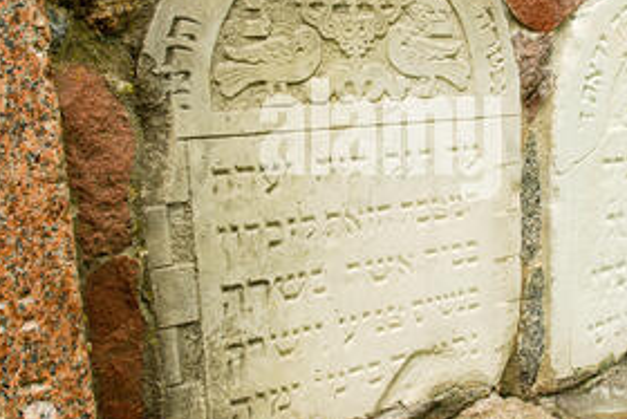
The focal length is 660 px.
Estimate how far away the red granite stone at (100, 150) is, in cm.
107.7
